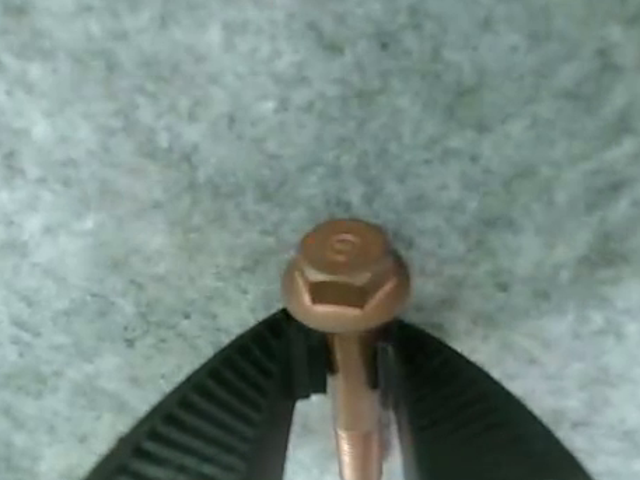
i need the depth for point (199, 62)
About 9.3 centimeters from the camera.
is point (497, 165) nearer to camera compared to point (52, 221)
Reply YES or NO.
YES
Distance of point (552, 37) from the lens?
7.9 centimeters from the camera.
